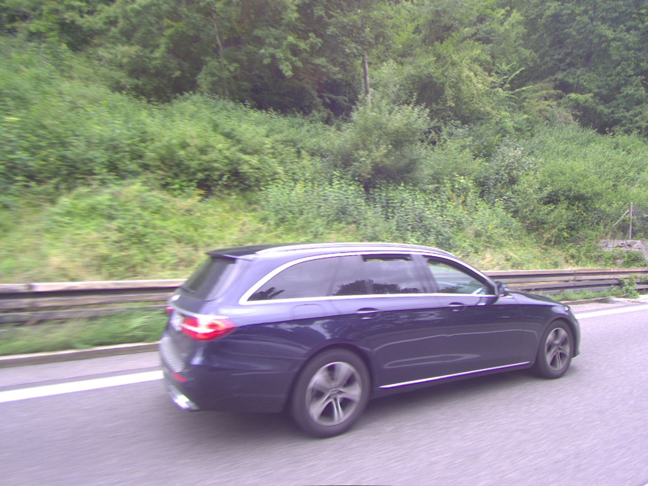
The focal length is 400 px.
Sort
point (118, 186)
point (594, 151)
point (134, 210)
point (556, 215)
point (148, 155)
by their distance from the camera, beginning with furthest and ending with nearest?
point (594, 151) → point (556, 215) → point (148, 155) → point (118, 186) → point (134, 210)

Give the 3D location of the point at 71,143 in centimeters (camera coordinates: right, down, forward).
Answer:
(-582, -222, 968)

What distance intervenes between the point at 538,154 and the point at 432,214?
719 cm

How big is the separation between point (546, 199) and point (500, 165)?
2223 millimetres

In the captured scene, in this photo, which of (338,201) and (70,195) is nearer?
(70,195)

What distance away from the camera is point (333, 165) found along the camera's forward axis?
13.1 metres

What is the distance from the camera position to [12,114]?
28.3 feet

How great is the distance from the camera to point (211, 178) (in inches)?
423

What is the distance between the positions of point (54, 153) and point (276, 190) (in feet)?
16.3

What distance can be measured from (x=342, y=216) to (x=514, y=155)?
8.59 metres

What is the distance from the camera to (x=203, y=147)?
1076cm

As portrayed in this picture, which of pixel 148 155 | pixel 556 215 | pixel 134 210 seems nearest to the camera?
pixel 134 210

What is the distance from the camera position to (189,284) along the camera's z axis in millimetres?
2757

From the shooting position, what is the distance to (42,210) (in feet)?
27.8

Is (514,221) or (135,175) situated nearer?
(135,175)

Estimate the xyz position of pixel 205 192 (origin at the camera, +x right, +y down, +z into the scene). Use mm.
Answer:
(-3228, -1334, 11217)

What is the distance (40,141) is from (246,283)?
8.17 metres

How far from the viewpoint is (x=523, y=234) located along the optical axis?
13587 millimetres

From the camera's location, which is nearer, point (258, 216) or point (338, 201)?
point (258, 216)

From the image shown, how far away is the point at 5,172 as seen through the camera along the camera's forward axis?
8.82 m

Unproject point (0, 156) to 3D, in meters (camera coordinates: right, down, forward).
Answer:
(-6.64, -1.71, 8.70)

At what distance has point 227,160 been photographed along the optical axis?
11523 mm

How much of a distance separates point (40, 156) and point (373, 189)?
8676 millimetres
